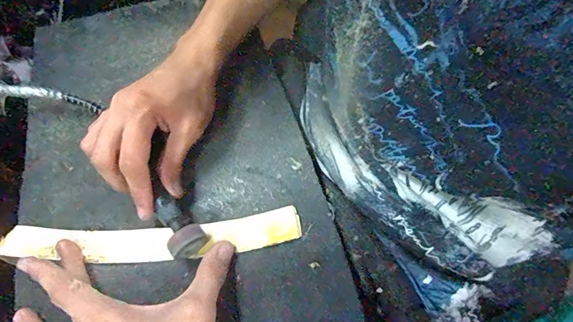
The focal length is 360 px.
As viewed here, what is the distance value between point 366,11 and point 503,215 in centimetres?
17.8

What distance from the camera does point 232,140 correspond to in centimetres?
36.0

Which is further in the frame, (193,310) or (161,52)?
(161,52)

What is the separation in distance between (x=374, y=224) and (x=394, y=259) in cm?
3.4

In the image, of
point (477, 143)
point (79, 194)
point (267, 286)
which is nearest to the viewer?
point (477, 143)

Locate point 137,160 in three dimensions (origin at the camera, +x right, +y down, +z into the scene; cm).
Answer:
(-12.3, -0.1, 28.7)

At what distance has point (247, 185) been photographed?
33.7 centimetres

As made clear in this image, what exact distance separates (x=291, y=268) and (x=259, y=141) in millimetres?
127

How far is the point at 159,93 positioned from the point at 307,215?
0.549ft

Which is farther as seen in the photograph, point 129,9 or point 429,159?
point 129,9

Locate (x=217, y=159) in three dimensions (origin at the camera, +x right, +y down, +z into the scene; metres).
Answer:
(-0.069, -0.002, 0.351)

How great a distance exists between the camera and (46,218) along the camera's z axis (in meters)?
0.327

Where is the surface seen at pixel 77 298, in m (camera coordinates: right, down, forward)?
(-0.153, 0.100, 0.254)

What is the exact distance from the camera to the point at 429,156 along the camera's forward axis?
257 millimetres

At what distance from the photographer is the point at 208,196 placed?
1.096ft

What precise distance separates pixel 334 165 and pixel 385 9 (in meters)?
0.158

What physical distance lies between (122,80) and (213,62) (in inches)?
5.81

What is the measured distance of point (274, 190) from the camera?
1.095ft

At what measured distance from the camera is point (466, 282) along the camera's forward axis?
0.315 m

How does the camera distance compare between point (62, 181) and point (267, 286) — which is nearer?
point (267, 286)

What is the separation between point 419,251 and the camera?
0.309 m

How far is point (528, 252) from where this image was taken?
268 millimetres

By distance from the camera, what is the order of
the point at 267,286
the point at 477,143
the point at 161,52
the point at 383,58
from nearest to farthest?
the point at 477,143, the point at 383,58, the point at 267,286, the point at 161,52
